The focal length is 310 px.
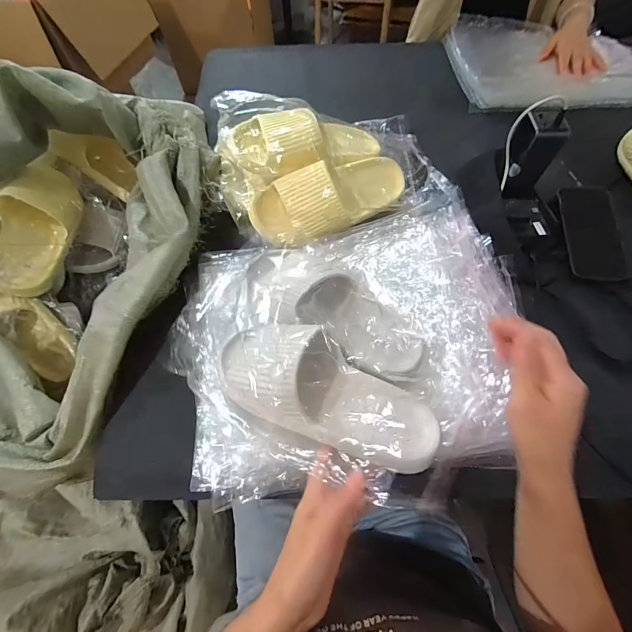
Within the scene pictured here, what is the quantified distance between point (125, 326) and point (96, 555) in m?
0.451

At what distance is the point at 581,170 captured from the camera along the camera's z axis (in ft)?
1.805

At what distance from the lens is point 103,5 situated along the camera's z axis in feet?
4.541

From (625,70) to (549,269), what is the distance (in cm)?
63.0

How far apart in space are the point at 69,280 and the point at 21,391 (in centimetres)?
25.0

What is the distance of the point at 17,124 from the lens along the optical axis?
506 mm

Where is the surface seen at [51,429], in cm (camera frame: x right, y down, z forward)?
(-34.6, 14.9, 41.0)

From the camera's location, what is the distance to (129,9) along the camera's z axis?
1.453m

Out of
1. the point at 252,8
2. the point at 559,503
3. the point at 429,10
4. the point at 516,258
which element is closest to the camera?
the point at 559,503

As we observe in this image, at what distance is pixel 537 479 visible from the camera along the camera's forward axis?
256mm

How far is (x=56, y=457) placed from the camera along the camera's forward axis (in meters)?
0.395

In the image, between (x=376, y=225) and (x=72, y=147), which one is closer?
(x=376, y=225)

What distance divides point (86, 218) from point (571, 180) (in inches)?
35.49

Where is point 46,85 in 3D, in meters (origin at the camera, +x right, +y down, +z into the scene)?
(-0.418, -0.358, 0.486)

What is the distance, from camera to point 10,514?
1.993 ft

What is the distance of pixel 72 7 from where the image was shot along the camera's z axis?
52.22 inches

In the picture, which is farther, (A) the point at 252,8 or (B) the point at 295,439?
(A) the point at 252,8

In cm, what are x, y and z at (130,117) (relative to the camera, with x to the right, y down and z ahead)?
(-33.1, -35.5, 56.0)

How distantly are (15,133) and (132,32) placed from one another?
1.504m

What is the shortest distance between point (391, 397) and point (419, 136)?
587 mm

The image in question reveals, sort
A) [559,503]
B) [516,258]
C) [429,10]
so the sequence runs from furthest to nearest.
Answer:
[429,10] → [516,258] → [559,503]

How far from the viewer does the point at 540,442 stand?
0.251m
